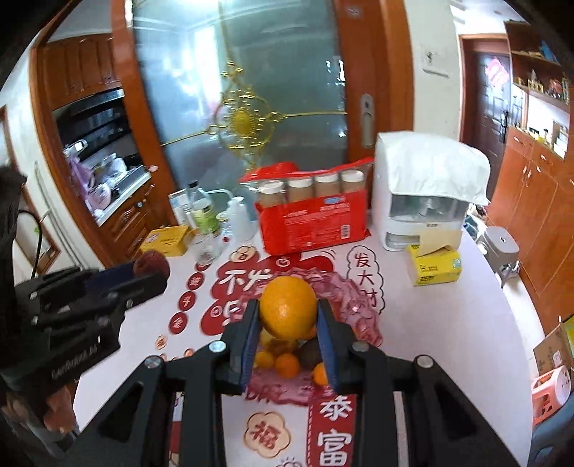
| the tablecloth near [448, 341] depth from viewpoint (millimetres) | 333 |
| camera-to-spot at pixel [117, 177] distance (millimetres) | 1229 |
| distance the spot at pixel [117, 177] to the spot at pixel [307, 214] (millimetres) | 1583 |
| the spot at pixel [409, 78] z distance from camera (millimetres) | 374 |
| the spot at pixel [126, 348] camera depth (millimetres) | 409 |
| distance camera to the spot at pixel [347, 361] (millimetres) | 75 |
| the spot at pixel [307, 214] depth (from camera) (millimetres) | 518 |
